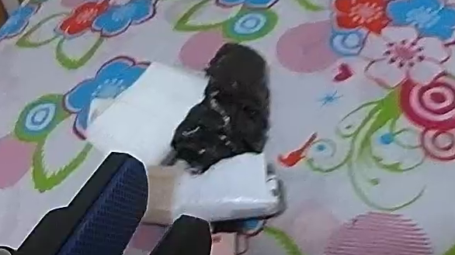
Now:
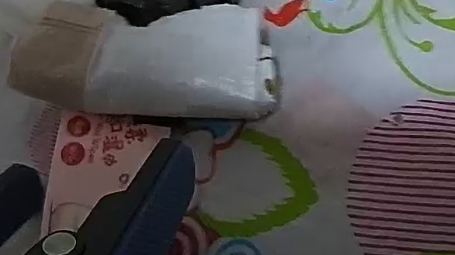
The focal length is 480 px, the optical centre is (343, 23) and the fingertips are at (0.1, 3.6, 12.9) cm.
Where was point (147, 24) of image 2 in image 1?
[205, 170]
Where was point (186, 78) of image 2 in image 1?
[230, 198]
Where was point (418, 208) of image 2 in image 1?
out of view
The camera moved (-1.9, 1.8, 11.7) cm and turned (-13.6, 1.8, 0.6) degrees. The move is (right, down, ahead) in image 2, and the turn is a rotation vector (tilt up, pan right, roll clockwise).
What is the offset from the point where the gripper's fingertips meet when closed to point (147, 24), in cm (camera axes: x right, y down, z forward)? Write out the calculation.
Match in image 1: (205, 170)
Lens distortion: significant, but it mostly cancels in the depth
With the camera's turn undone = (205, 170) rotated by (13.6, -1.8, -0.6) degrees = (196, 54)
Parallax in x = 196 - 147 = 49 px
Pixels from centre = 196 - 343 = -147 px
Depth = (focal length · move right - pixels from centre · move ahead) / parallax = (480 · (-1.9) - (-147) · 11.7) / 49 = (-912 - (-1719.9)) / 49 = 807.9 / 49 = 16.5 cm
Right of the camera ≈ -7.1 cm
Down from the camera ≈ 0.0 cm
From the fingertips = (right, down, depth) - fingertips = (-7.1, 0.0, 16.5) - (0.1, 3.6, 12.9) = (-7.2, -3.6, 3.6) cm
Between the fingers? no
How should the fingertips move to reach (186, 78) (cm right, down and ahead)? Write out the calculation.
Match in image 1: (230, 198)
Lens distortion: too large to triangulate
Estimated depth ≈ 13.9 cm
Right of the camera ≈ -4.7 cm
Down from the camera ≈ 1.7 cm
From the fingertips = (right, down, depth) - fingertips = (-4.7, 1.7, 13.9) - (0.1, 3.6, 12.9) = (-4.8, -1.9, 1.0) cm
Between the fingers? maybe
